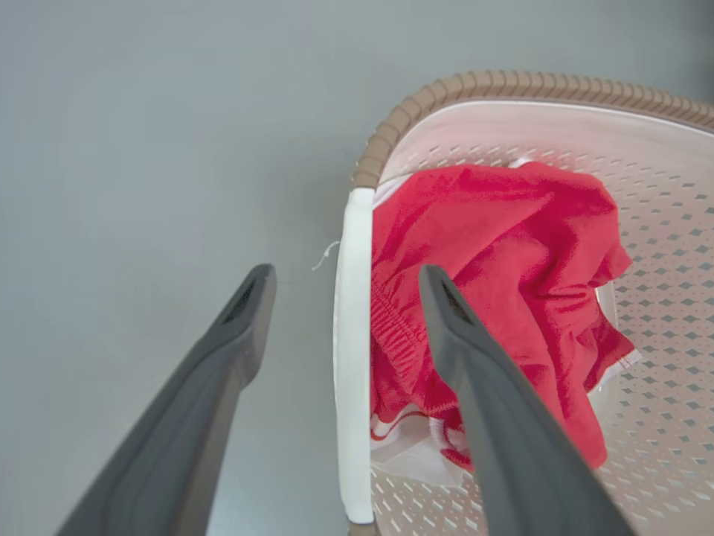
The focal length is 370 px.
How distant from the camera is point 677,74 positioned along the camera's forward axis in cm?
39.2

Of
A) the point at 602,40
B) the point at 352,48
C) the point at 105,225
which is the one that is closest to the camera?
the point at 105,225

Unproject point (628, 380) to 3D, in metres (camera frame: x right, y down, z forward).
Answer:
(0.202, 0.083, 0.278)

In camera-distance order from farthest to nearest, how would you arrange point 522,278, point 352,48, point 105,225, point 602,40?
point 602,40 > point 352,48 > point 105,225 > point 522,278

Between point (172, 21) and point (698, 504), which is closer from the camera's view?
point (698, 504)

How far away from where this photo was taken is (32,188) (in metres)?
0.22

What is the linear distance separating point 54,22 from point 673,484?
0.50 m

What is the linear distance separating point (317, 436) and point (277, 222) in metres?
0.15

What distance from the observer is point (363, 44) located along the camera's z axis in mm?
289

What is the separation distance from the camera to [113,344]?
22.3 centimetres

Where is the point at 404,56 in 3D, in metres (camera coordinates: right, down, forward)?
(0.040, -0.176, 0.299)

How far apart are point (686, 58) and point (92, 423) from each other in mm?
656

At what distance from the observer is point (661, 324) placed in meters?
0.27

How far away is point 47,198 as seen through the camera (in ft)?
0.71

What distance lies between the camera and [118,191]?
230mm

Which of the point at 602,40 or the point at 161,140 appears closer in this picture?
the point at 161,140

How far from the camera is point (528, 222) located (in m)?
0.19

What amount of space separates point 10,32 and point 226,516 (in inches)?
14.11

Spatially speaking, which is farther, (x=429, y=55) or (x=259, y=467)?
(x=429, y=55)

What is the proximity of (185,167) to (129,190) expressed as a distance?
40 millimetres

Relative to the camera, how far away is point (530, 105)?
16.3cm

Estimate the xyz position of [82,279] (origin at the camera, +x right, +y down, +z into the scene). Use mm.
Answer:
(-176, 8, 220)

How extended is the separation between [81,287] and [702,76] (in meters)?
0.64
